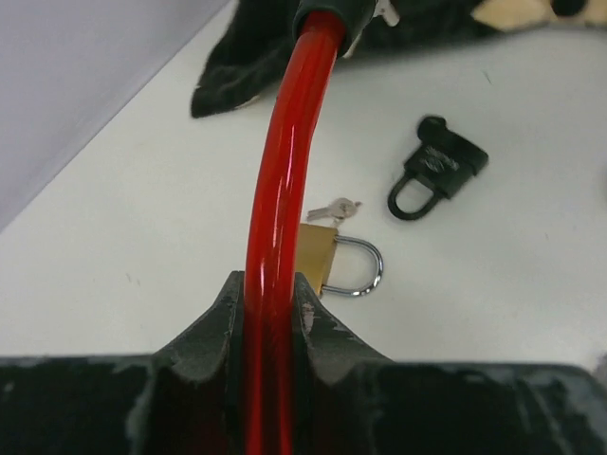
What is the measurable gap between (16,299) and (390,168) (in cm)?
48.6

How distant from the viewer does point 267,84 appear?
46.6 cm

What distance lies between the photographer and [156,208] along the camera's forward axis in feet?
1.592

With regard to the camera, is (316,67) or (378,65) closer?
(316,67)

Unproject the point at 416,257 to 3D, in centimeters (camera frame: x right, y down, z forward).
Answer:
(9.8, 2.6, 36.5)

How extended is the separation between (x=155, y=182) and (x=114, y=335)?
189mm

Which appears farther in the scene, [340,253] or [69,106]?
[69,106]

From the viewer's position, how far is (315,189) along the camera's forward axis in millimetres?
426

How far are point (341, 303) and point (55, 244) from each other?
1.289 ft

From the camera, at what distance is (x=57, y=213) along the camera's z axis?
1.773ft

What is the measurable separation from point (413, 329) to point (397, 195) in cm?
12.4

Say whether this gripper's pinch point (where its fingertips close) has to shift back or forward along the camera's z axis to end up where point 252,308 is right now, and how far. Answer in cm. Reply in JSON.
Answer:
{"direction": "back", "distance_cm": 4.4}

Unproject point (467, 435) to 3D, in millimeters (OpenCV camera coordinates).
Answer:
(12, 16, 32)

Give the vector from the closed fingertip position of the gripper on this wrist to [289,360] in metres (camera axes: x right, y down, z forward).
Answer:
(0.009, 0.013, -0.049)

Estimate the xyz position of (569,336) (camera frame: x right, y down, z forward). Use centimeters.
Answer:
(19.3, 7.9, 30.9)

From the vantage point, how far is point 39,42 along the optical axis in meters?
0.494

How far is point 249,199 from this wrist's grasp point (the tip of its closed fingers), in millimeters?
306

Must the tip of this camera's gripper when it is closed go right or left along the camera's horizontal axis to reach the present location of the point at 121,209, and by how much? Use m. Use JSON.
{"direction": "left", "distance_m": 0.218}

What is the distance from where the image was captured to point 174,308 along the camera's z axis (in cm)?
42.1

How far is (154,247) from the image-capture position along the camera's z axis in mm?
462

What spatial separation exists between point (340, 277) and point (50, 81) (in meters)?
0.472

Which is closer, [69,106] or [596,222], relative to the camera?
[596,222]

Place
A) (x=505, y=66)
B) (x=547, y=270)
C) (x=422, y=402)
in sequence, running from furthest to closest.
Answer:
(x=505, y=66)
(x=547, y=270)
(x=422, y=402)

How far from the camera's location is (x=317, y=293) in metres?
0.367

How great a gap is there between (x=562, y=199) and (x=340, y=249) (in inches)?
7.39

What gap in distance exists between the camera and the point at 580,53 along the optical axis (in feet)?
1.292

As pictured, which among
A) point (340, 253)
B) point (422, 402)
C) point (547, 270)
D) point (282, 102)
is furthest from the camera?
point (340, 253)
